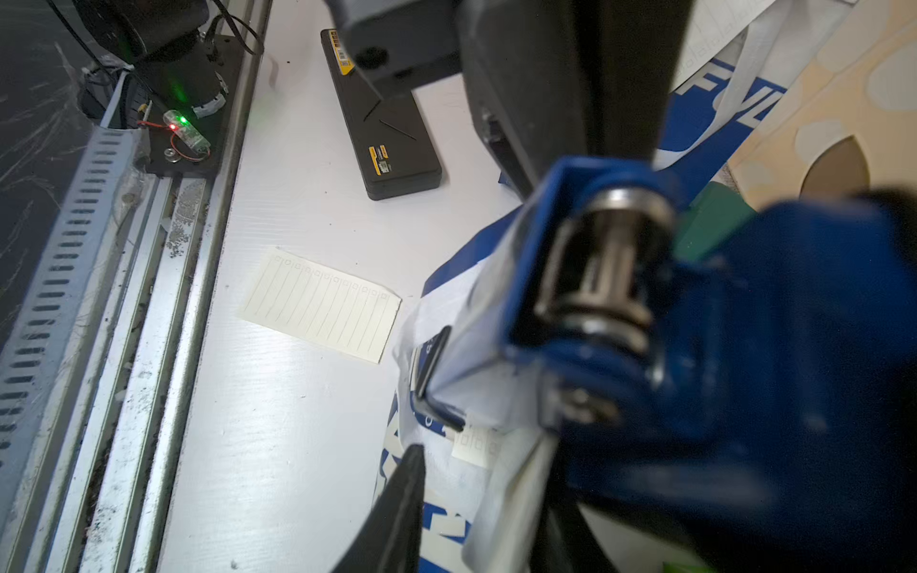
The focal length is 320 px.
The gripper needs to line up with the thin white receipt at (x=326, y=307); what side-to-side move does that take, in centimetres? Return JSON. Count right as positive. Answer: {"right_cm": -14.3}
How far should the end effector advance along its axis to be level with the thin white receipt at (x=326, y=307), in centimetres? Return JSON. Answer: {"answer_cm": 21.4}
